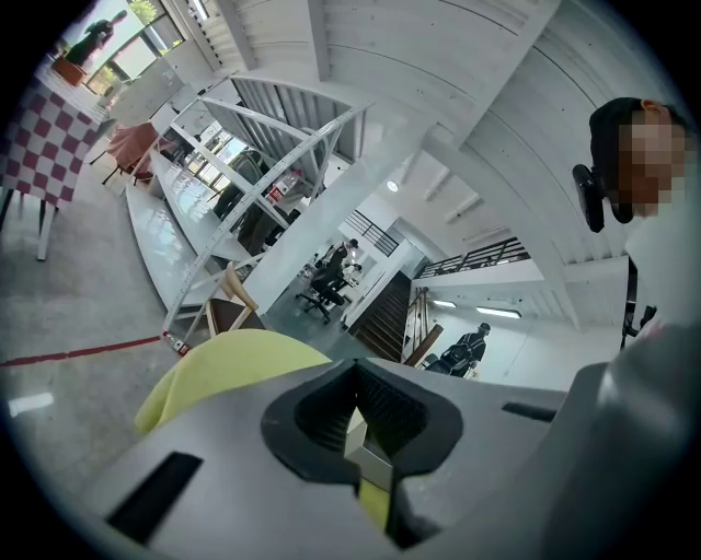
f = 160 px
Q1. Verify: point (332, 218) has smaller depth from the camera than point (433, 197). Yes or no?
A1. yes

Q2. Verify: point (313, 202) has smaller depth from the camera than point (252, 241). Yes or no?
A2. yes

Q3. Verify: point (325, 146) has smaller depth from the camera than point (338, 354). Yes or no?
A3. yes

